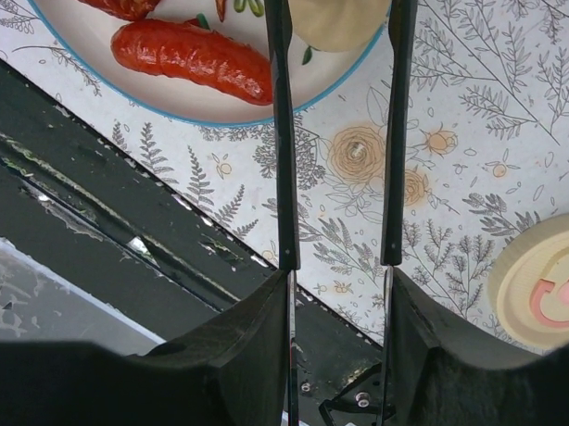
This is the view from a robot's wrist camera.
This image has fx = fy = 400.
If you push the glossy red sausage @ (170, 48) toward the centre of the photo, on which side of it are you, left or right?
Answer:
left
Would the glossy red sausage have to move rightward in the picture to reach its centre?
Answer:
yes
